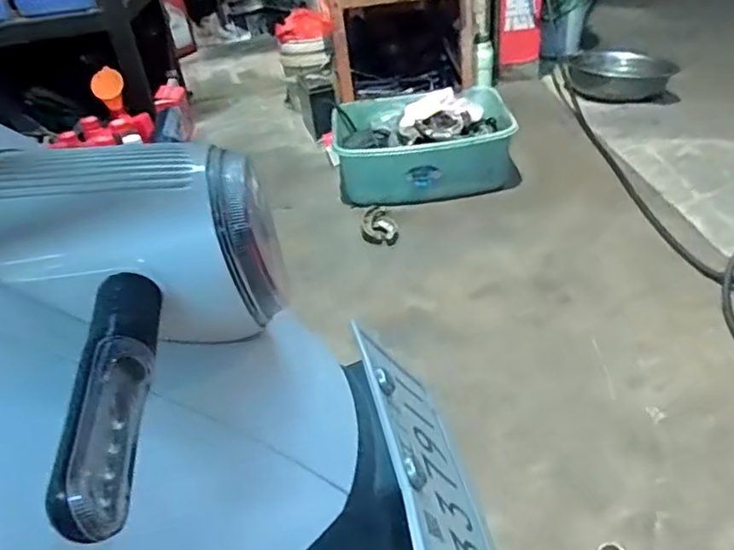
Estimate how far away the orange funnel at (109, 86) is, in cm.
167.8
